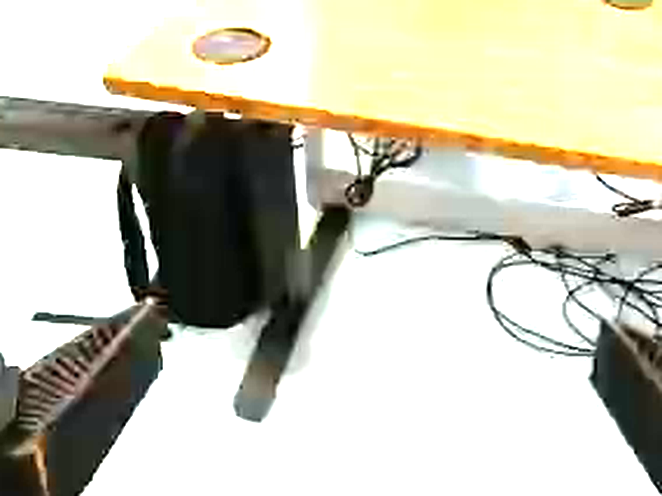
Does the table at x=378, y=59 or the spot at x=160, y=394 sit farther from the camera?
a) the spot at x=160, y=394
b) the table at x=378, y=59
a
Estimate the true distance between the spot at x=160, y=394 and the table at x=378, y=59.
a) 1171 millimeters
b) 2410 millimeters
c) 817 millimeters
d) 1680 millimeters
c
